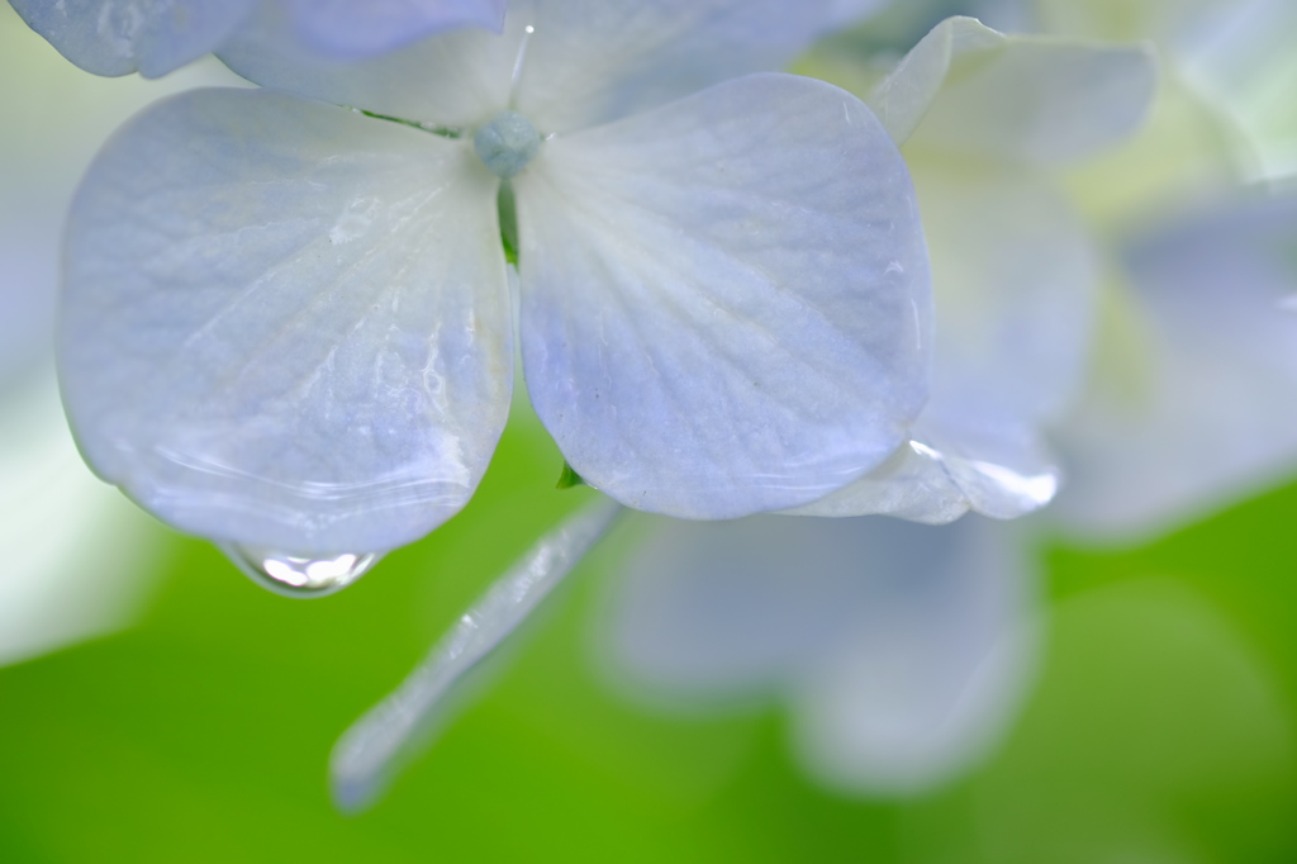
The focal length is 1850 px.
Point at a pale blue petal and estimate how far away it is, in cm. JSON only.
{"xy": [285, 323], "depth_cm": 6.4}
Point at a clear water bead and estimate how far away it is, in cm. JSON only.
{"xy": [300, 570], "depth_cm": 6.3}
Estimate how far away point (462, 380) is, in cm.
6.6
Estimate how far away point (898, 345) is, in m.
0.06
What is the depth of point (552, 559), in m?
0.07
